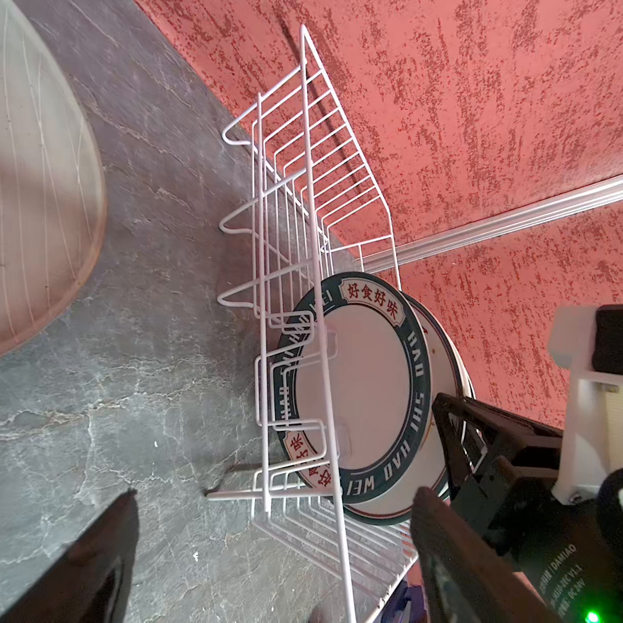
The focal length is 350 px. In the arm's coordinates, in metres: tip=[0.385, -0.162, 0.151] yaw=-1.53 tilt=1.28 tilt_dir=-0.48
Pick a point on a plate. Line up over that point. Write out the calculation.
Plate: pixel (381, 366)
Where the gripper would land: (9, 512)
Error right in the image ≈ 0.180 m
Error up in the image ≈ 0.097 m
Image right, in the arm's axes = (cos(yaw), sin(yaw)) = (cos(-1.53), sin(-1.53)) = (0.041, -0.999)
Image up, in the arm's axes = (-sin(yaw), cos(yaw)) = (0.999, 0.041)
Move = error right * image right + error up * image up = 0.180 * (0.041, -0.999) + 0.097 * (0.999, 0.041) = (0.104, -0.176) m
New position = tip + move = (0.385, -0.162) + (0.104, -0.176) = (0.489, -0.338) m
Length of the move = sqrt(0.104^2 + (-0.176)^2) = 0.204 m
Lined up to begin with (within 0.02 m)? 0.204 >= 0.02, so no
